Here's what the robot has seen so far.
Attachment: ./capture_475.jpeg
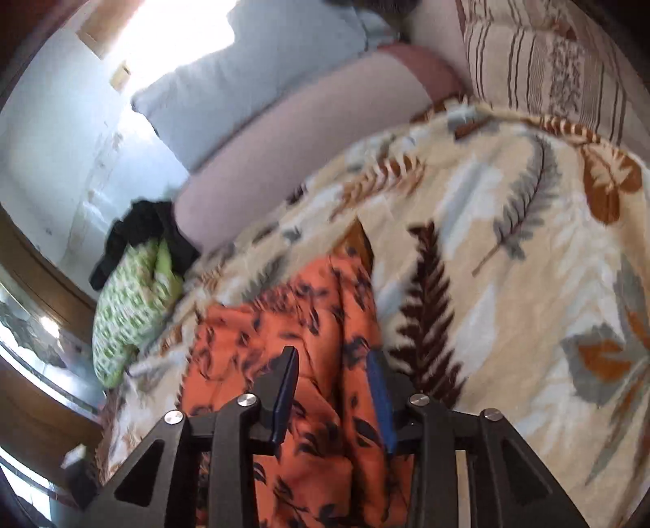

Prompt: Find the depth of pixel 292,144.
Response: around 424 millimeters

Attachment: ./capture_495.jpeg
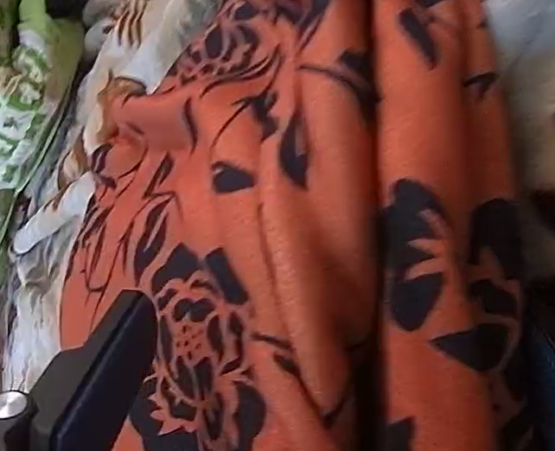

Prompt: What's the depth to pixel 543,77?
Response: around 115 millimeters

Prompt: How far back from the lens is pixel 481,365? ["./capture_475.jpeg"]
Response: around 145 millimeters

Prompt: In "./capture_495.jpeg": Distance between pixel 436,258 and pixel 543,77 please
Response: around 63 millimeters

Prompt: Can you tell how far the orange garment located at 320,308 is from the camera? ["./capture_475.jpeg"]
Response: around 191 millimeters

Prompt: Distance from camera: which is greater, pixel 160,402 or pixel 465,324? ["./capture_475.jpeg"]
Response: pixel 160,402

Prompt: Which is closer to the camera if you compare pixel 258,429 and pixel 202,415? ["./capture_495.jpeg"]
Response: pixel 258,429

